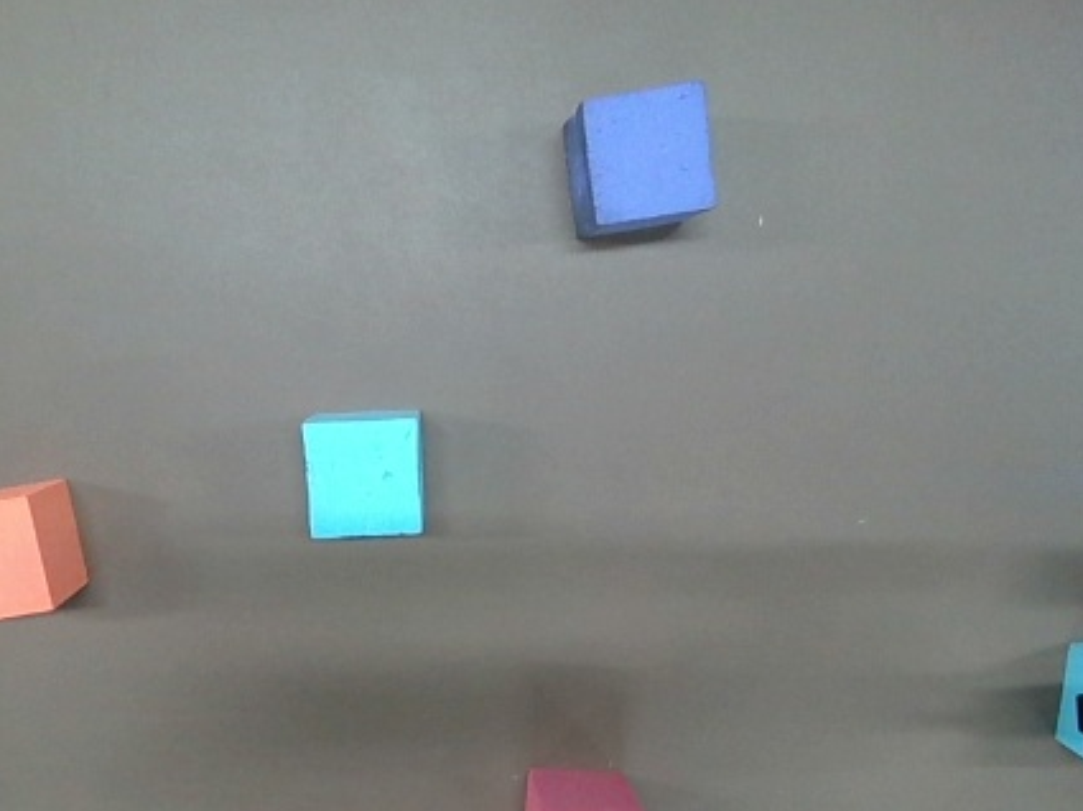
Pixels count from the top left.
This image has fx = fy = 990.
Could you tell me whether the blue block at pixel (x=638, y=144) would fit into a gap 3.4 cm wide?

no

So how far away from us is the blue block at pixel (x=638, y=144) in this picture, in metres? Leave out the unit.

0.468

